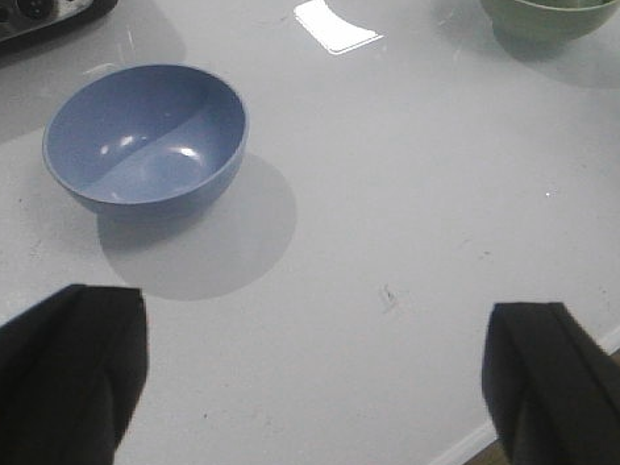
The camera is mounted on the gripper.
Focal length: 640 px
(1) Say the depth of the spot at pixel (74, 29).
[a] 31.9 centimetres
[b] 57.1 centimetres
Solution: b
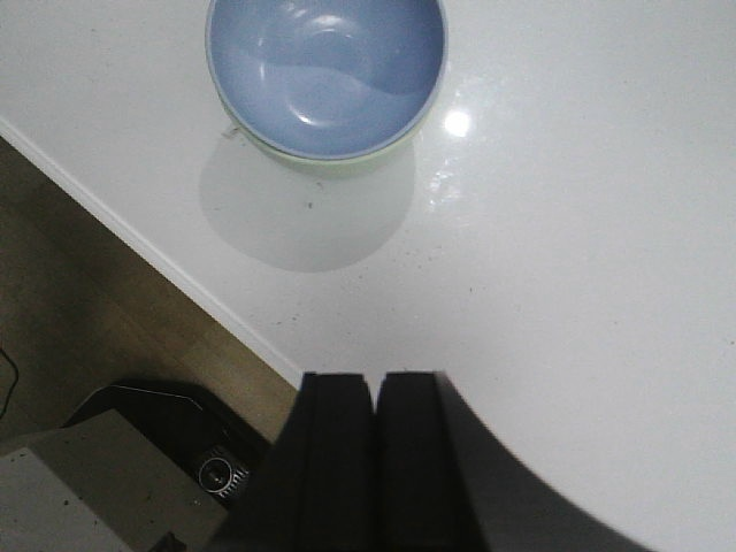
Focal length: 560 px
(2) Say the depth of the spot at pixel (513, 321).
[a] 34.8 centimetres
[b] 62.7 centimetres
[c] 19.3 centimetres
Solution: a
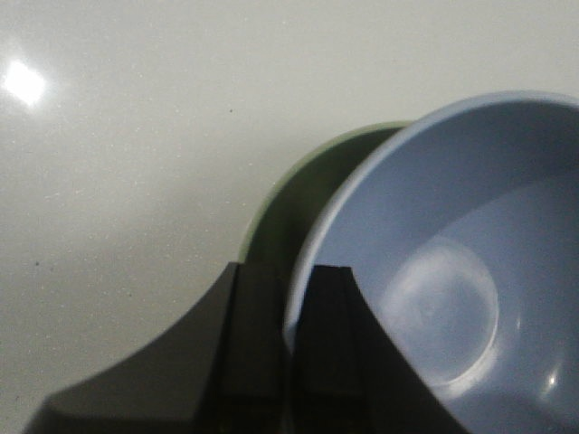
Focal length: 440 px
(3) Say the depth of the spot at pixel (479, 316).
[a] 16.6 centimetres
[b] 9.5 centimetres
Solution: a
